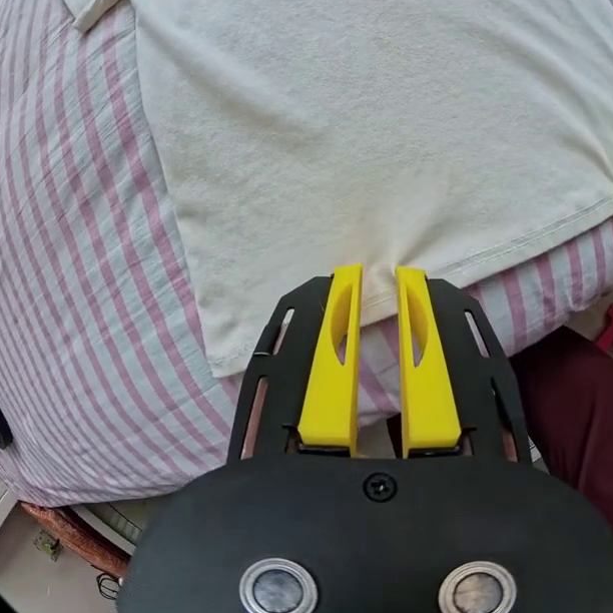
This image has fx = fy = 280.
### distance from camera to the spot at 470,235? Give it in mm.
199

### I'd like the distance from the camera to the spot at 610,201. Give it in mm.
162

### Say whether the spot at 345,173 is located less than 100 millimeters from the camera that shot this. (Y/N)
N.

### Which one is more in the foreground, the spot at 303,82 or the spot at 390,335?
spot at 303,82

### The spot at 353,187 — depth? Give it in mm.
202

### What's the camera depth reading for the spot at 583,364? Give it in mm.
272

